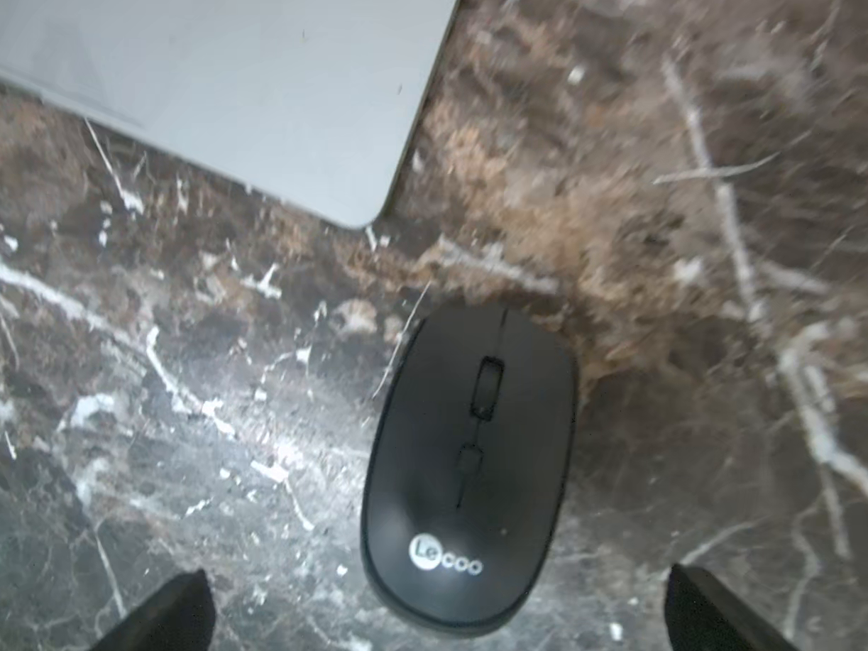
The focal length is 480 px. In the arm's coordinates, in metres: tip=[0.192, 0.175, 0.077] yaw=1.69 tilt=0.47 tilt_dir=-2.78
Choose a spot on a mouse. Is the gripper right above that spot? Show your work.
Mouse: at (468, 470)
Spot straight below the gripper: (459, 513)
Gap right in the picture ≈ 0.002 m
Gap up in the picture ≈ 0.011 m
Picture right, in the arm's axes = (cos(yaw), sin(yaw)) = (cos(1.69), sin(1.69)) = (-0.119, 0.993)
Picture up, in the arm's axes = (-sin(yaw), cos(yaw)) = (-0.993, -0.119)
Move = gap right * picture right + gap up * picture up = 0.002 * (-0.119, 0.993) + 0.011 * (-0.993, -0.119) = (-0.011, 0.001) m
Goal = tip + move = (0.192, 0.175) + (-0.011, 0.001) = (0.181, 0.176) m
Length of the move = sqrt((-0.011)^2 + 0.001^2) = 0.011 m
Lined up (within 0.02 m)? 0.011 < 0.02, so yes
